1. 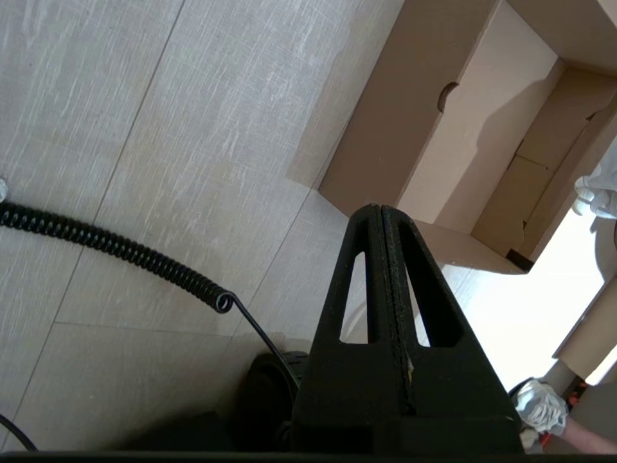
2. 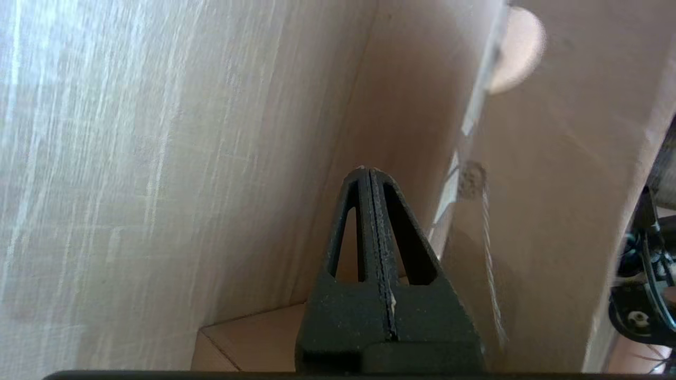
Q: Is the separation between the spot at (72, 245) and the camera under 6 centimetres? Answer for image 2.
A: Nope.
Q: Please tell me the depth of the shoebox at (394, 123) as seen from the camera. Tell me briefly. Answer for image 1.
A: That's 37.6 centimetres.
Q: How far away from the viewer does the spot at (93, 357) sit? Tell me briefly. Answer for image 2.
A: It's about 14.8 centimetres away.
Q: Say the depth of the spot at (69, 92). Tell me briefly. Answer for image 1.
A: Somewhere near 29.3 centimetres.
